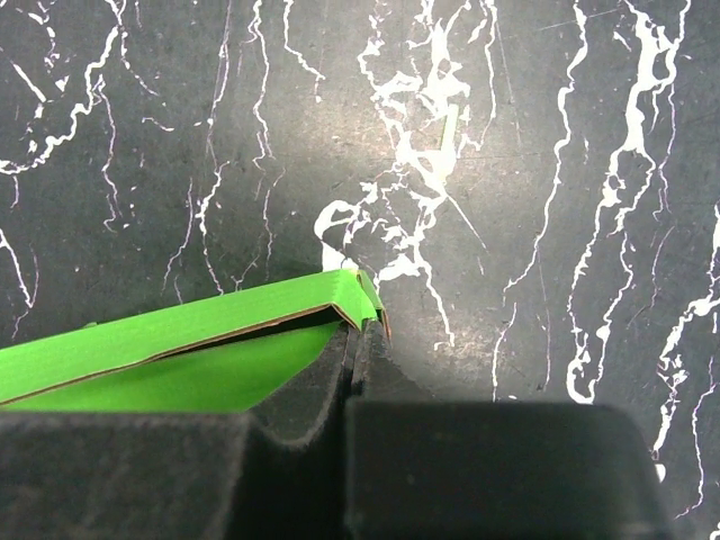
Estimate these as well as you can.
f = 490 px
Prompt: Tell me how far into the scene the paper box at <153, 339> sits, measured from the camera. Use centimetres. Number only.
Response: 13.8

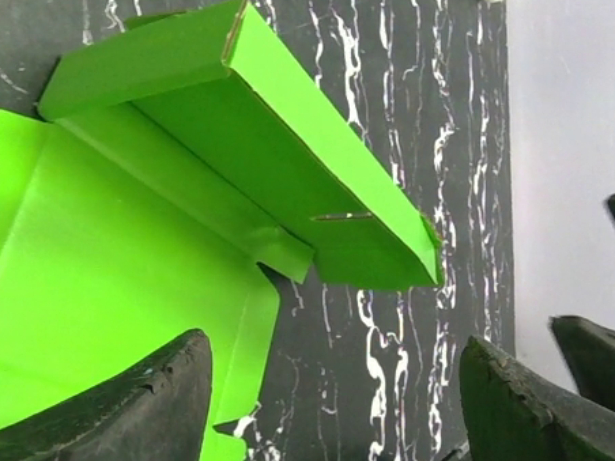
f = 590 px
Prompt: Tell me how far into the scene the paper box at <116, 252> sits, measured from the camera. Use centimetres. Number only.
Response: 21.9

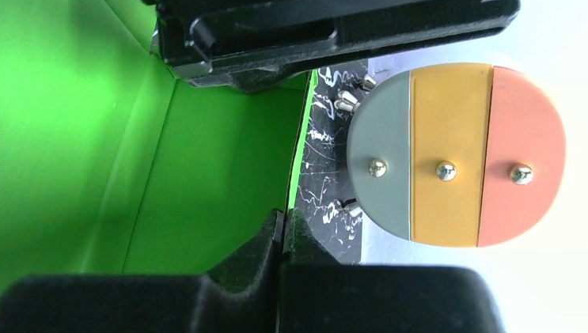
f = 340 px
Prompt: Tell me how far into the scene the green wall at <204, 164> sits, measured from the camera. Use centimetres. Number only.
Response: 16.1

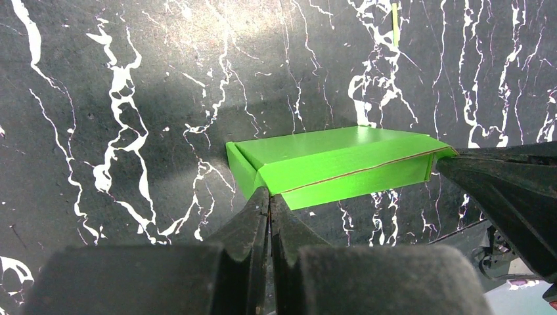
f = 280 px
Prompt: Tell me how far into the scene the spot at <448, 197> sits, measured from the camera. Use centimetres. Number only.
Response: 33.2

